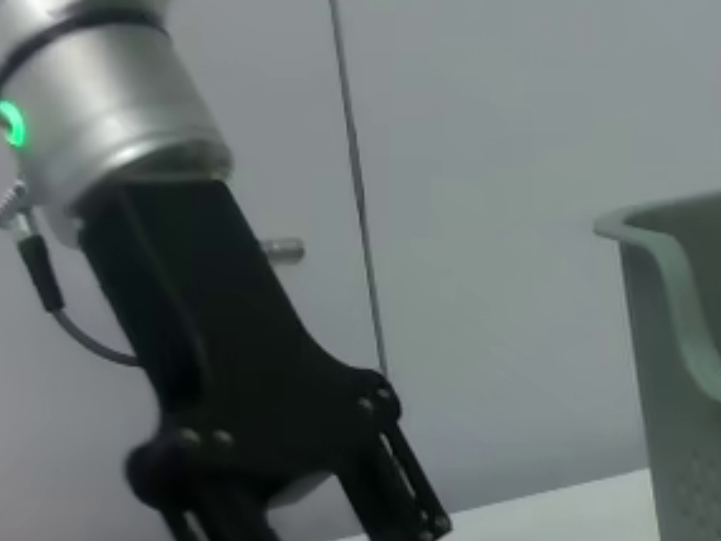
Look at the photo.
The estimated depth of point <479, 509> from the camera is 83 centimetres.
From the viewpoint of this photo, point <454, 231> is 86 centimetres away.
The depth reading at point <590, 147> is 88 centimetres.
